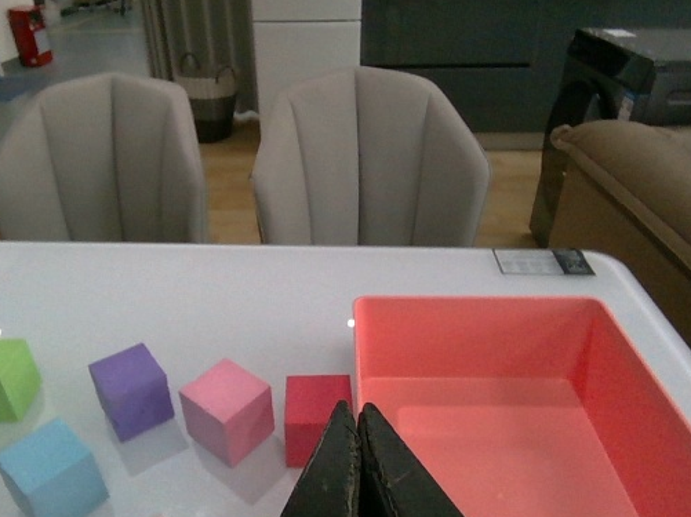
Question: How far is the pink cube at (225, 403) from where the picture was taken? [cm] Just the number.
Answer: 49.2

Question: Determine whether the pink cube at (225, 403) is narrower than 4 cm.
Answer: no

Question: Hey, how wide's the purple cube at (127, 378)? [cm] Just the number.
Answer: 6.5

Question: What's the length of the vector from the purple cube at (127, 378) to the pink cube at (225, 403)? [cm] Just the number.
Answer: 10.4

